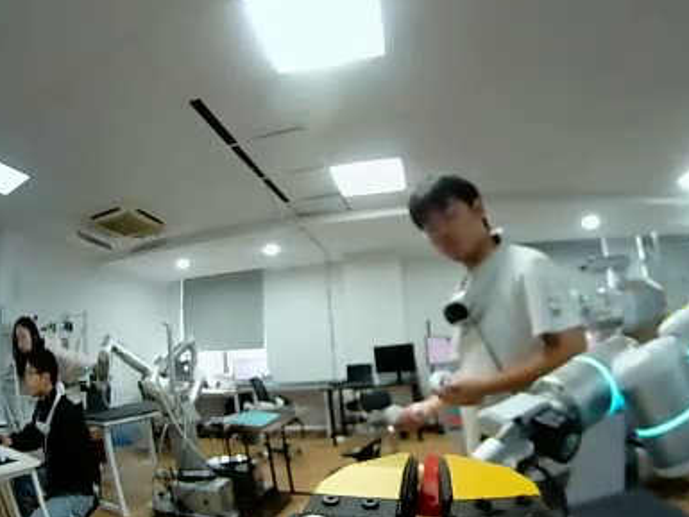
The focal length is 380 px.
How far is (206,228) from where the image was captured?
4.153 metres

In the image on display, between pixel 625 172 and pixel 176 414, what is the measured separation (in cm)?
457.9

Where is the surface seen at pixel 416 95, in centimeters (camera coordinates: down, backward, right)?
(-101.6, -217.2, 39.6)

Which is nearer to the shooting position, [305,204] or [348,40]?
[348,40]

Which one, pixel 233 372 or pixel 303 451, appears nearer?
pixel 303 451

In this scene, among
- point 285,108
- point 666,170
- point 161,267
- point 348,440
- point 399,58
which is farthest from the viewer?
point 161,267

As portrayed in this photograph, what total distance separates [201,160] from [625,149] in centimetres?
354.5

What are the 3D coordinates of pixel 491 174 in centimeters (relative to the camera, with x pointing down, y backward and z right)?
(-80.7, -327.8, 132.7)

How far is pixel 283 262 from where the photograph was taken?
531.4 centimetres

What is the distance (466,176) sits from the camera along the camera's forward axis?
3.348 metres

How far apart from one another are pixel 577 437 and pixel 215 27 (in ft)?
6.566

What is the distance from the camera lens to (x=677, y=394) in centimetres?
28.8

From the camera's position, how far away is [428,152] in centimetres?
290.9

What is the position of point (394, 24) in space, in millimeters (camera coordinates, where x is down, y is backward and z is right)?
(-1155, -1600, 176)

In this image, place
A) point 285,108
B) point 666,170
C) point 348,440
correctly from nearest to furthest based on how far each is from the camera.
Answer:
point 285,108 < point 666,170 < point 348,440

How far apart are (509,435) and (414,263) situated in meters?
4.798

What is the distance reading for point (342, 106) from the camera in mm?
2271

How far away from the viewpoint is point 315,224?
4.075 meters

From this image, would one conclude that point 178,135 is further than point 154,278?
No

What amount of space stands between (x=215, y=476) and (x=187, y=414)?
530 millimetres

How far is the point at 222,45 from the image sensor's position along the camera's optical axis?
164.5 cm

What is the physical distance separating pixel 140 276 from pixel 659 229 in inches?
306.79

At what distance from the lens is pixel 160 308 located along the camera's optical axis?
5593 mm
